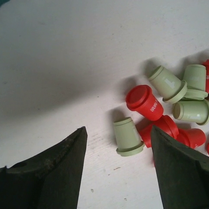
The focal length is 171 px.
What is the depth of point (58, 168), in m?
0.077
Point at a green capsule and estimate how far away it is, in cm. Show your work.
Pixel: (126, 137)
Edge pixels: (119, 121), (133, 154)
Size in the image = √((133 - 119)² + (154 - 121)²) = 36 px
True size ≈ 4.2 cm
Depth = focal length × true size / size in the image = 171 × 4.2 / 36 = 20.0 cm
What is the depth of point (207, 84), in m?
0.225
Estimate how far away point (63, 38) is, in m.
0.195
